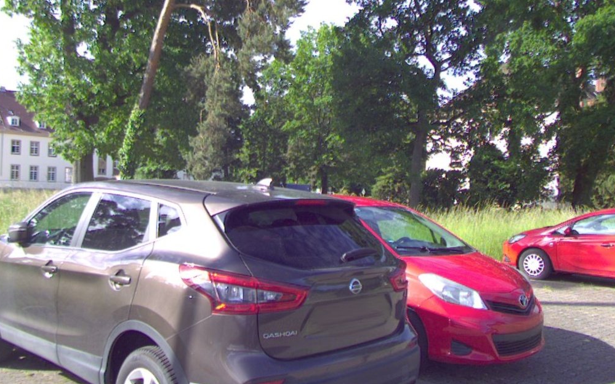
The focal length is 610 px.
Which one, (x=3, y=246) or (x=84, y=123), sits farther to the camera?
(x=84, y=123)

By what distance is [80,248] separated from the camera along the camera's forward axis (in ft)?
13.1

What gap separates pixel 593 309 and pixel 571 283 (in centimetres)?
278

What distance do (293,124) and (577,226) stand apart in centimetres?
4229

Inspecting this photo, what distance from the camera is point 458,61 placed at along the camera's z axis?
39.1 metres

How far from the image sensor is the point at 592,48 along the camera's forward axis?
38.5 meters

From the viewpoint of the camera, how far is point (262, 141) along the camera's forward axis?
57.9 m

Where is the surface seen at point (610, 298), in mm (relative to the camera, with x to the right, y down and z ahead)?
(4751, 1625, 10256)

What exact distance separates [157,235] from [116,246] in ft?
2.16

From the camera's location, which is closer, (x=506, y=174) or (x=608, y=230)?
(x=608, y=230)

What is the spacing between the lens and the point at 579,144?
38.3 meters

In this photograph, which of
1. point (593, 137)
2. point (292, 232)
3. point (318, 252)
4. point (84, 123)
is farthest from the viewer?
point (593, 137)

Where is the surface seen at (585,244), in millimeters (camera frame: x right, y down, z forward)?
(5063, 935, 11895)

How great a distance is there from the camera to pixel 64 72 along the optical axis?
28.8m

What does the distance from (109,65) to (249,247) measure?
1103 inches

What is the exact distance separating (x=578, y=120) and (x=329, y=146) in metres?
26.9

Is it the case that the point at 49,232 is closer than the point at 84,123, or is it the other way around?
the point at 49,232

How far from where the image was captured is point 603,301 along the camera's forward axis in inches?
392

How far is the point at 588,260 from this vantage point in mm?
11837

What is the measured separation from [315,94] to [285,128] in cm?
676

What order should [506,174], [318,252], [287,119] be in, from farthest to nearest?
1. [287,119]
2. [506,174]
3. [318,252]

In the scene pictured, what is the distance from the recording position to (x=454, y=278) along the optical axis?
17.6 ft

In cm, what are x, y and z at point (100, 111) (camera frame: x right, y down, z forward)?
(-1043, -387, 2974)
